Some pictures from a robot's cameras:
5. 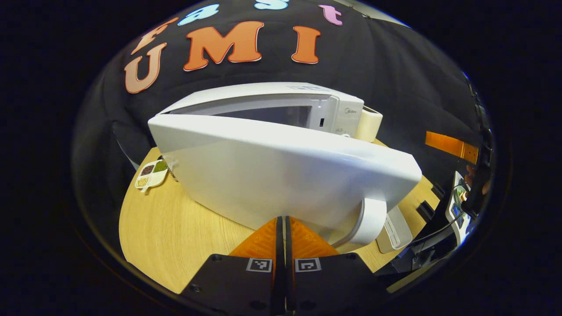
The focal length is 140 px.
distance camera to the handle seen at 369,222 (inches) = 3.1
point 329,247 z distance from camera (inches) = 3.2
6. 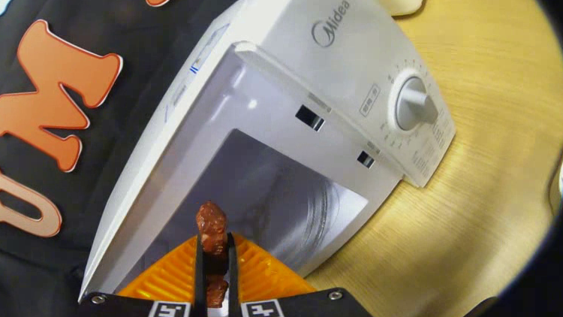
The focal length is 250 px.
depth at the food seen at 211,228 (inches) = 4.7
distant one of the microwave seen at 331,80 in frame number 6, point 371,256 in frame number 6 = point 371,256 in frame number 6
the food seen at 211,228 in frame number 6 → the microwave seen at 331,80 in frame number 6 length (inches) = 4.5
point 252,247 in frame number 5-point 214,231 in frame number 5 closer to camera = point 252,247 in frame number 5
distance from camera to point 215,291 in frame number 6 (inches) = 4.1
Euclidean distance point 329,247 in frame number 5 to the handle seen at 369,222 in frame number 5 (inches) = 1.4
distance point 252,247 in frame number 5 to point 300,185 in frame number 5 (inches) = 2.6
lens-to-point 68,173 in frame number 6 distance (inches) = 16.7
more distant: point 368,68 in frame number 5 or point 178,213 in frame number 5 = point 368,68 in frame number 5
